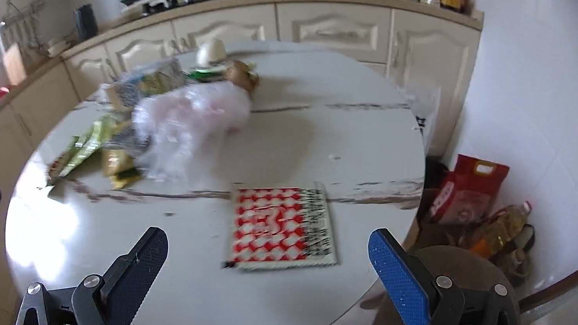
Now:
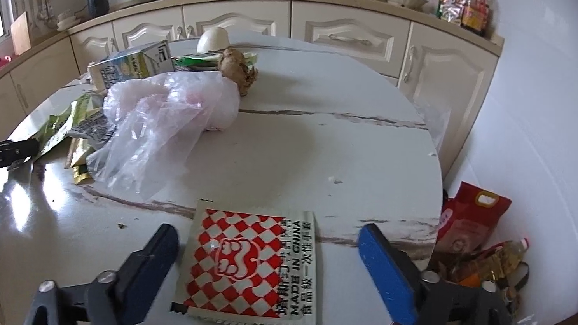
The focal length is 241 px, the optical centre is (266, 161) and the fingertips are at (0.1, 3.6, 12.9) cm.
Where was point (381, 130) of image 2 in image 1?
[369, 114]
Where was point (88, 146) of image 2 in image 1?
[124, 155]
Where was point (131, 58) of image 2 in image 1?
[148, 77]
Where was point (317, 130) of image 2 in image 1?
[316, 120]
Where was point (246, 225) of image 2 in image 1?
[272, 196]
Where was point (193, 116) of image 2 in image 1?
[218, 120]
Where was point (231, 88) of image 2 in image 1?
[241, 94]
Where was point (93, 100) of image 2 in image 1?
[112, 117]
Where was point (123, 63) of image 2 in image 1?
[140, 82]
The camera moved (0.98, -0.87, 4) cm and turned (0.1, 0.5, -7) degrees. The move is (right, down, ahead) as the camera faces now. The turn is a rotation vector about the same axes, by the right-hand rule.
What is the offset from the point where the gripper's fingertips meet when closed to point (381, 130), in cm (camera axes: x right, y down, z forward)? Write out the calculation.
In image 1: (369, 114)
Lens distortion: small
Without the rotation = (369, 114) rotated by (-0.1, -0.5, 7) degrees = (371, 127)
Disparity in x = 371 - 381 = -10 px
Pixels from centre = 371 - 266 = 105 px
Depth = (focal length · move right - pixels from centre · move ahead) / disparity = (241 · 0.98 - 105 · 4) / (-10) = (236.18 - 420) / (-10) = -183.82 / (-10) = 18.4 cm
Right of the camera ≈ 9.6 cm
Down from the camera ≈ -2.6 cm
From the fingertips = (right, down, depth) - fingertips = (9.6, -2.6, 18.4) - (0.1, 3.6, 12.9) = (9.5, -6.2, 5.5) cm
Between the fingers? no
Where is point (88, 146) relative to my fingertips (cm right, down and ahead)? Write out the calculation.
In image 1: (124, 155)
Lens distortion: too large to triangulate
Depth by eye ≈ 14.8 cm
Right of the camera ≈ -13.7 cm
Down from the camera ≈ -1.1 cm
From the fingertips = (right, down, depth) - fingertips = (-13.7, -1.1, 14.8) - (0.1, 3.6, 12.9) = (-13.8, -4.7, 1.9) cm
Between the fingers? no
